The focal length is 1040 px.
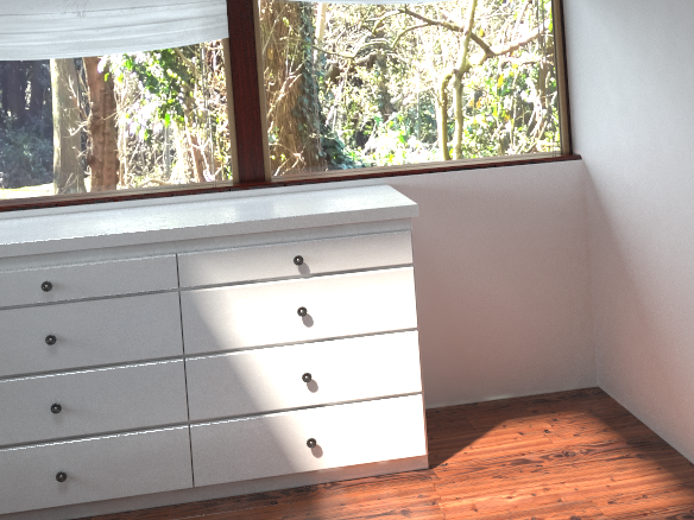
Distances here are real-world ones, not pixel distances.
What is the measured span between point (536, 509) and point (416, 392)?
541 mm

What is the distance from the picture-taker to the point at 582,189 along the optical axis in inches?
161

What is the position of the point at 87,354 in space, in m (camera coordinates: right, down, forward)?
(-0.80, 0.28, 3.33)

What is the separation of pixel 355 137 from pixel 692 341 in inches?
58.1

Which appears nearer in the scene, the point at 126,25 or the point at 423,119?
the point at 126,25

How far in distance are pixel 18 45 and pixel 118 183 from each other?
2.05ft

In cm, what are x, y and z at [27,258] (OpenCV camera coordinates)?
(-98, -1, 327)

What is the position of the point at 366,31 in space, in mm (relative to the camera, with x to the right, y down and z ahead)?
(74, -887, 3971)

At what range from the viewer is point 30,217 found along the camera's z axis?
149 inches

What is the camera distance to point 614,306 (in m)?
3.93

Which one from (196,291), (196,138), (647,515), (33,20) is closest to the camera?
(647,515)

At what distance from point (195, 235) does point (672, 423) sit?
1.69 metres

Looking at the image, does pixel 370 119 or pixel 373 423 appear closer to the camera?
pixel 373 423

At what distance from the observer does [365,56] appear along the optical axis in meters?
3.99

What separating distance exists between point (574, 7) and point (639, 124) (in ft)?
2.30

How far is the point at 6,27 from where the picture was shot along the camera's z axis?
12.1 ft

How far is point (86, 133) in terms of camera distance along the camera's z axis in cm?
390

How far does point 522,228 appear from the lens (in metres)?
4.07

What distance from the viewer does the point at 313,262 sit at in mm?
3377

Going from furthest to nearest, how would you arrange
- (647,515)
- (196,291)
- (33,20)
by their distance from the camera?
(33,20), (196,291), (647,515)

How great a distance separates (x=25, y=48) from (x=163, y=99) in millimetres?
528

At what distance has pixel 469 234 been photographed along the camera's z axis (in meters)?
4.04

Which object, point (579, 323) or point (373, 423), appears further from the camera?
point (579, 323)
